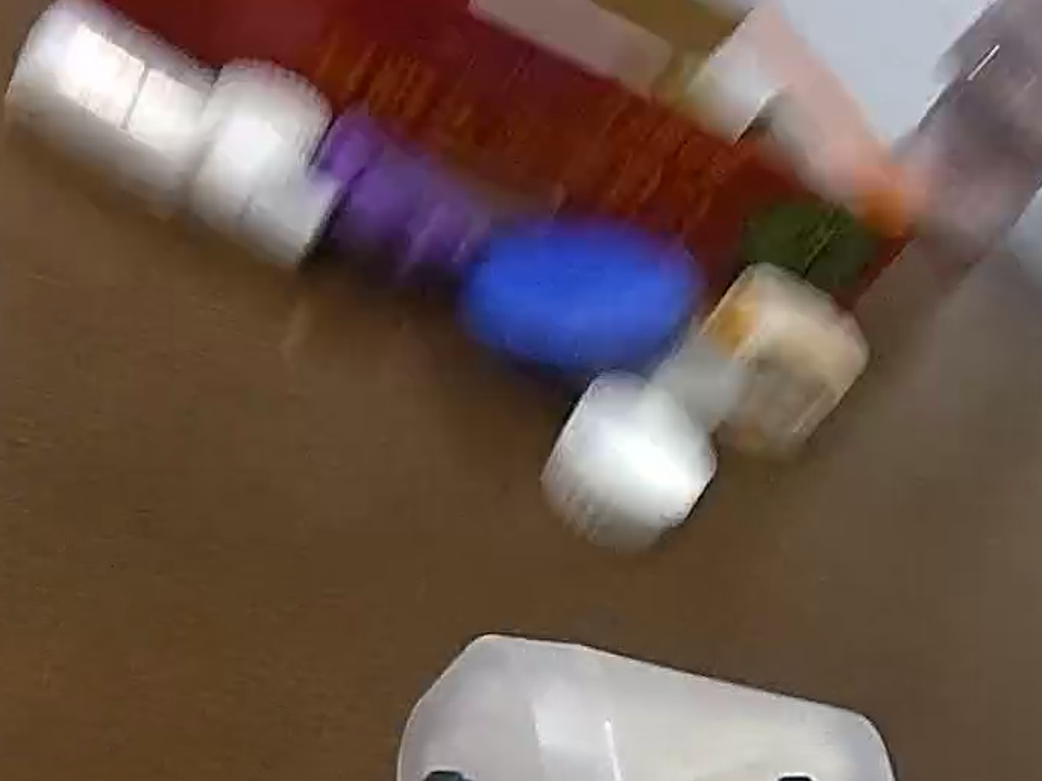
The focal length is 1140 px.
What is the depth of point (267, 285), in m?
0.278
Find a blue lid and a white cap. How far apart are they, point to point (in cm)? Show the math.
Blue lid: pixel (580, 301), depth: about 31.2 cm
White cap: pixel (631, 464), depth: about 29.4 cm
Gap across the image: about 4.9 cm
Depth gap = 31.2 - 29.4 = 1.8 cm
Distance = sqrt(gap across the image^2 + depth gap^2) = sqrt(4.9^2 + 1.8^2) = 5.2 cm
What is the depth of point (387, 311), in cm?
30.0
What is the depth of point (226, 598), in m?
0.207
